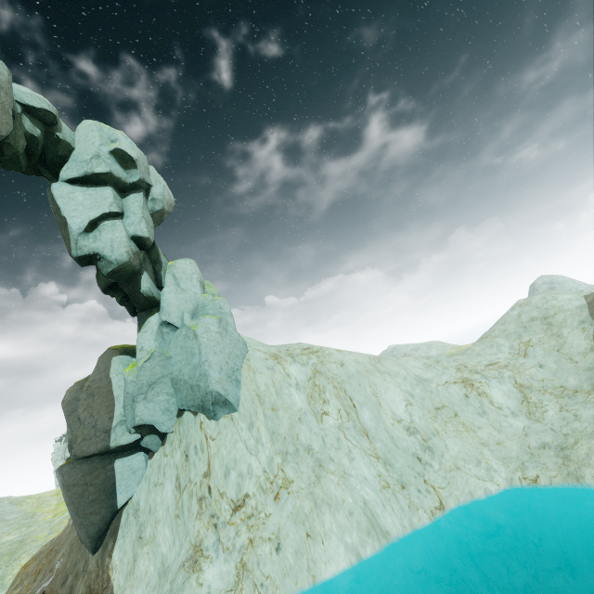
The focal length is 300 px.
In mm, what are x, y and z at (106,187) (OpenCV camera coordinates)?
(-11369, -6500, 17703)

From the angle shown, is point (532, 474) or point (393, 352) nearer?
point (532, 474)

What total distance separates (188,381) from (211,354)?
2130 millimetres

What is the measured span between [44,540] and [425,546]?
30715mm

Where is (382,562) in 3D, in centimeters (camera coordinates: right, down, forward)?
(363, 1124, 1255)

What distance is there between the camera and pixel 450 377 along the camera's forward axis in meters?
18.9

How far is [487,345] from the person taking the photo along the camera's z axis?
69.5 feet

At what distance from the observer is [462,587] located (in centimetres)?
1187

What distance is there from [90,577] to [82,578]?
1.87 ft

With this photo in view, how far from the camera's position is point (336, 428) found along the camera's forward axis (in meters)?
16.9

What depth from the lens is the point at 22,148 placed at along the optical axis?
1527 centimetres

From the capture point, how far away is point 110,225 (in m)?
17.3

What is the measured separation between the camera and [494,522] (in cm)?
1320

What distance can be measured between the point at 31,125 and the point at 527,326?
105ft

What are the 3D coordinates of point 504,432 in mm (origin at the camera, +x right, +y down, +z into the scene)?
(11000, 7161, 15750)

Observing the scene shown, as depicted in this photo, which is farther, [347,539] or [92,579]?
[92,579]

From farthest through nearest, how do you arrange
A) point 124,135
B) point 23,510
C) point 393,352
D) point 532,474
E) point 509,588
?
point 393,352 → point 23,510 → point 124,135 → point 532,474 → point 509,588

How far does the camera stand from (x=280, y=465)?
15945mm

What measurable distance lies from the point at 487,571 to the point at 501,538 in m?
1.44

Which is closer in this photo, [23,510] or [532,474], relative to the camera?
[532,474]

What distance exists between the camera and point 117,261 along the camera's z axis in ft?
55.8

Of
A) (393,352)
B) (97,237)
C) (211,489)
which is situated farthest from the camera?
(393,352)

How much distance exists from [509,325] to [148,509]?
1033 inches
